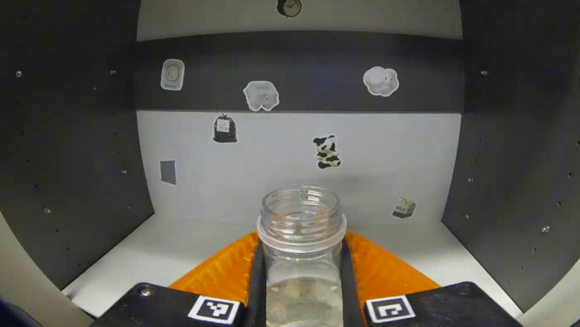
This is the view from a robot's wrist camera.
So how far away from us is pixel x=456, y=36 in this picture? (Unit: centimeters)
Around 27.3 centimeters.
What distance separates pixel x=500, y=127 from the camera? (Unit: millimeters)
Around 228 millimeters.
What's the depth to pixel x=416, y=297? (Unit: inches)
Around 3.0 inches.
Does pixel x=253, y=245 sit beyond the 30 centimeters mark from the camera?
No.
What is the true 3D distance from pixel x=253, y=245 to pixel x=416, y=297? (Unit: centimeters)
Around 8.9 centimeters.
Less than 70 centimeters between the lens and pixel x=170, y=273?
Yes.
